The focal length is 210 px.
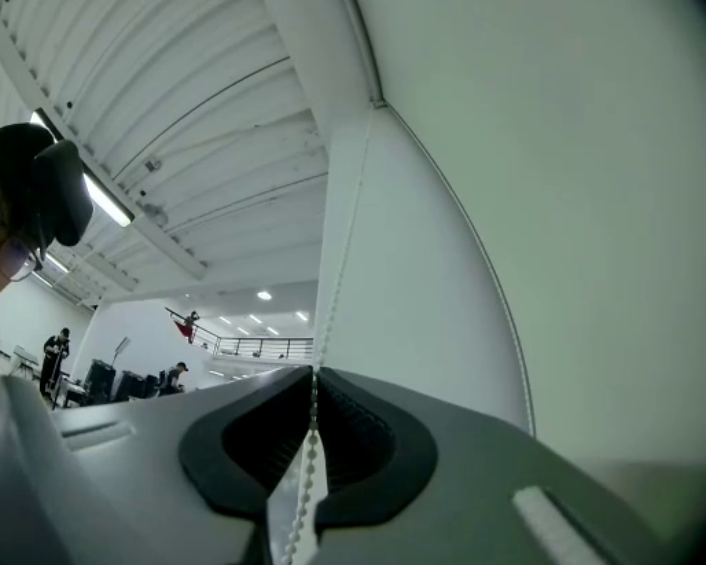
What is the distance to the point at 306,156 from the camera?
1.099 meters

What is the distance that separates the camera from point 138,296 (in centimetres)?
209.9

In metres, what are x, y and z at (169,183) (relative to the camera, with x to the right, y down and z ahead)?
(-1.356, -0.755, 1.095)

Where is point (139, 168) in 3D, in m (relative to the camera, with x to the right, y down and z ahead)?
(-1.555, -0.861, 0.921)

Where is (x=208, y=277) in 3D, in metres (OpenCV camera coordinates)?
(-1.544, -0.052, 1.885)

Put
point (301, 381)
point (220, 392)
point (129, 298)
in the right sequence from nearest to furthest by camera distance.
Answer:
point (220, 392)
point (301, 381)
point (129, 298)

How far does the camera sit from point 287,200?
1360 millimetres

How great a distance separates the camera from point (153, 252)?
1695mm

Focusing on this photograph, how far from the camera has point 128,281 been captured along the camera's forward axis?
80.30 inches

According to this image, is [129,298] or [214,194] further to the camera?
[129,298]

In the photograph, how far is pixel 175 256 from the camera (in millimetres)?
1610

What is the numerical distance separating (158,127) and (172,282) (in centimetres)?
186.3

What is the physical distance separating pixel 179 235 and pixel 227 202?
30.74 inches

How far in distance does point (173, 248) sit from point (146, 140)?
3.612ft

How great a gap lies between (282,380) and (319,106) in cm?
104.7

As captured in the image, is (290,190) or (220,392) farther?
(290,190)

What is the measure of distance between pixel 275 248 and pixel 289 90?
4.162 ft

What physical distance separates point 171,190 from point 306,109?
48.13 inches

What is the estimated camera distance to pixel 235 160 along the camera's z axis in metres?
1.059

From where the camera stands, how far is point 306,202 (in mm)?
1392

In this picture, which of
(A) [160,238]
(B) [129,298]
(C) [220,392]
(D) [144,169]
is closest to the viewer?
(C) [220,392]

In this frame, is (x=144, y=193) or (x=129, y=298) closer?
(x=144, y=193)

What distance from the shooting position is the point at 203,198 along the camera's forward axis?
1259 millimetres
